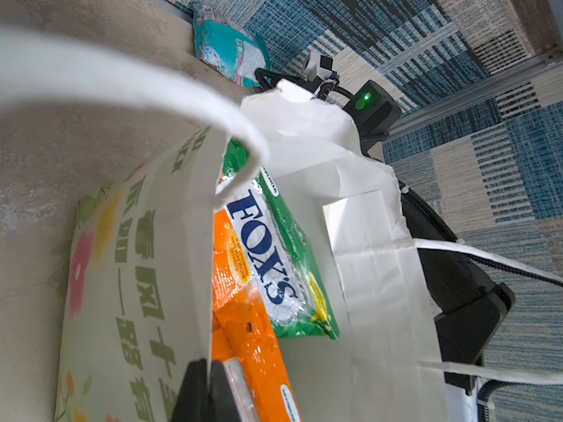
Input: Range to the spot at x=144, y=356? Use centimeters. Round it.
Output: 11
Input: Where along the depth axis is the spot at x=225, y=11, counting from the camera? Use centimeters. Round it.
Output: 52
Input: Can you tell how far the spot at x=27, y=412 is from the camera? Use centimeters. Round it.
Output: 22
